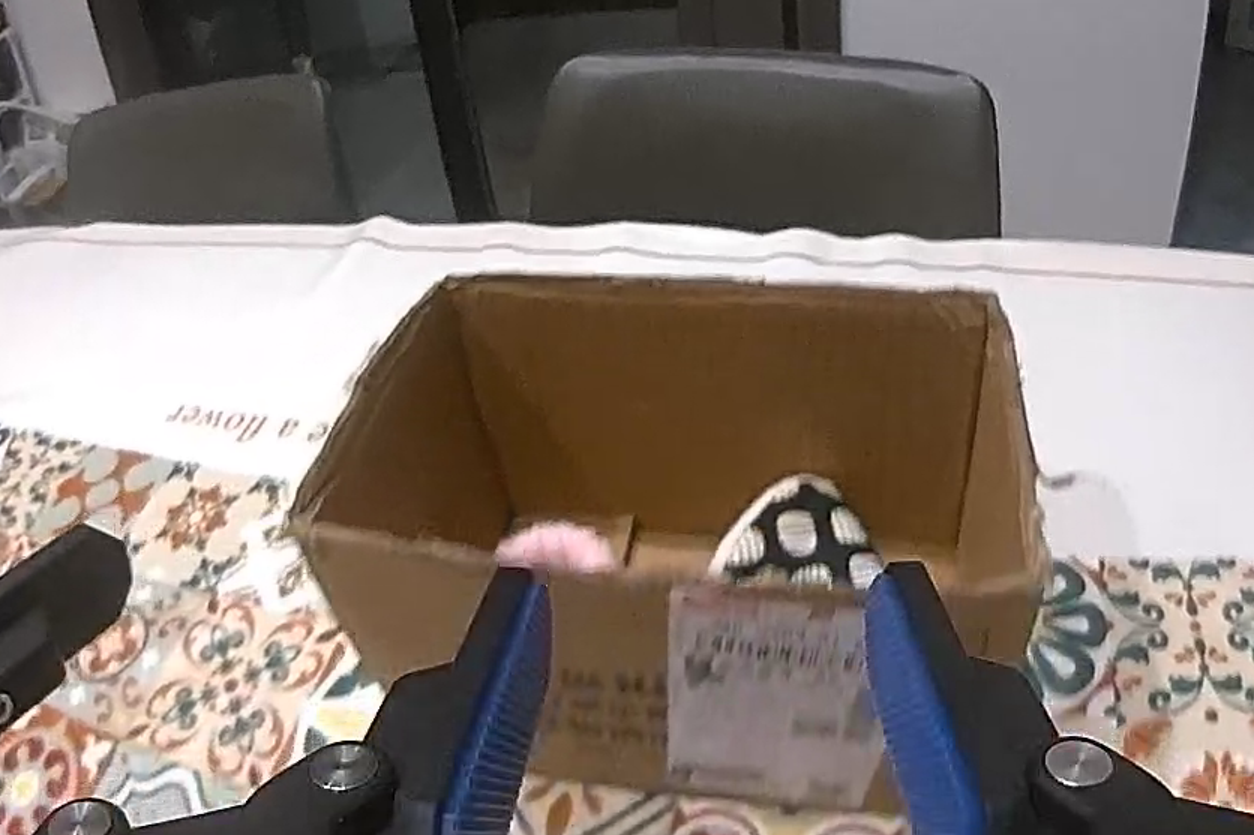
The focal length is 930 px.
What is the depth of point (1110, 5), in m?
1.268
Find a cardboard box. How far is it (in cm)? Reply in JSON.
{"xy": [636, 413], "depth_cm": 40.7}
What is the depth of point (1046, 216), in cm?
152.5
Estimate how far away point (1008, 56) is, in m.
1.362
